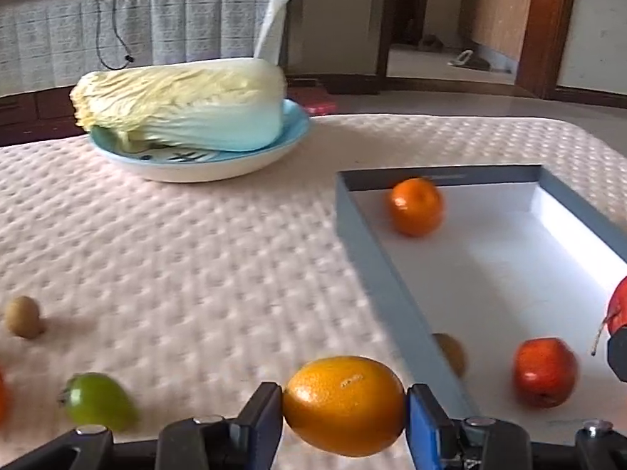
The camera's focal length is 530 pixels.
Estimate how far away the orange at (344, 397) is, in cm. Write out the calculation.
Physical size ≈ 2.7 cm
Edge pixels: (344, 356), (344, 455)
Apparent size = 455 - 356 = 99 px
Distance from the camera = focal length × physical size / apparent size = 530 × 2.7 / 99 = 14.5 cm
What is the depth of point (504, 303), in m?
0.317
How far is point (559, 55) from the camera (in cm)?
245.0
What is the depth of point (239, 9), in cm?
154.0
